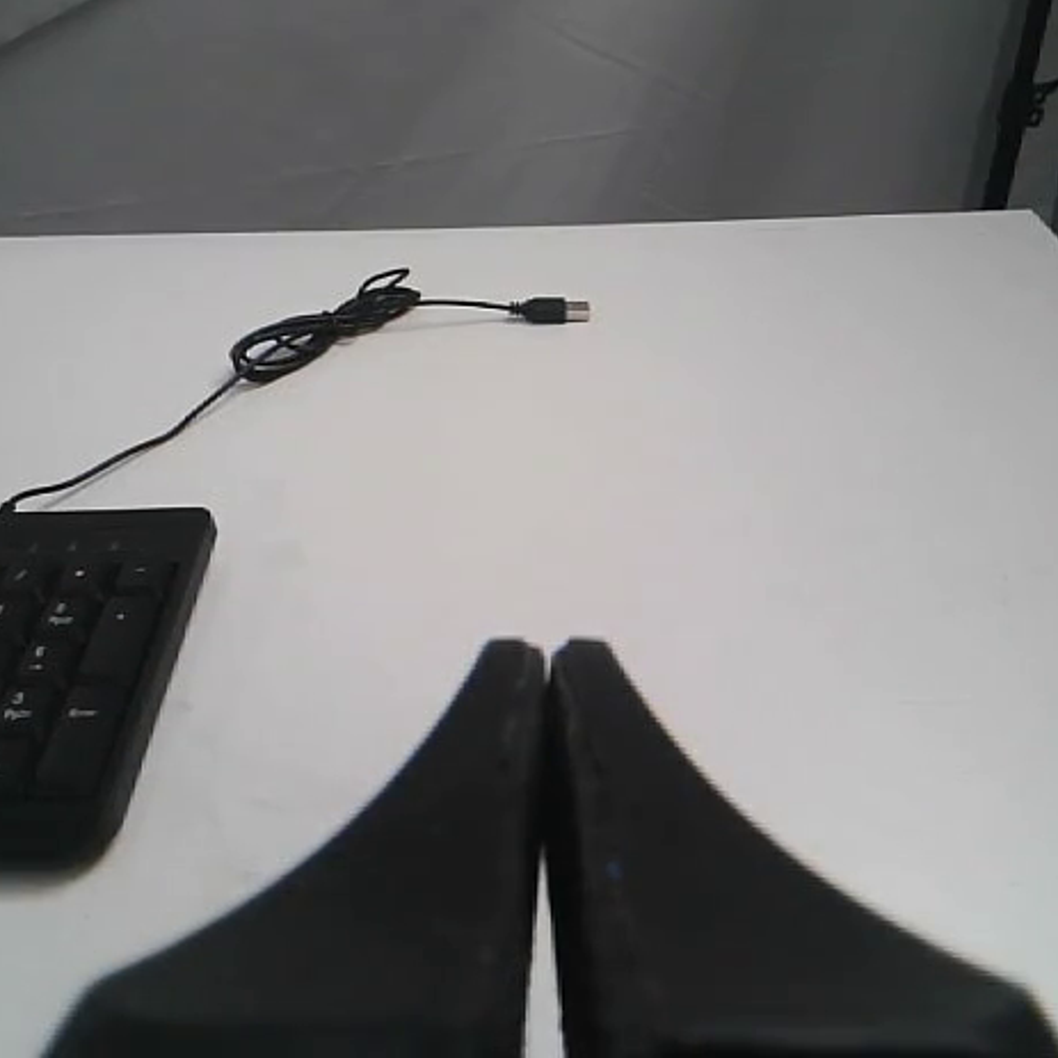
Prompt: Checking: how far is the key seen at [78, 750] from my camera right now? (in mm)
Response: about 311 millimetres

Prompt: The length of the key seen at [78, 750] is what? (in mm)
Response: about 33 millimetres

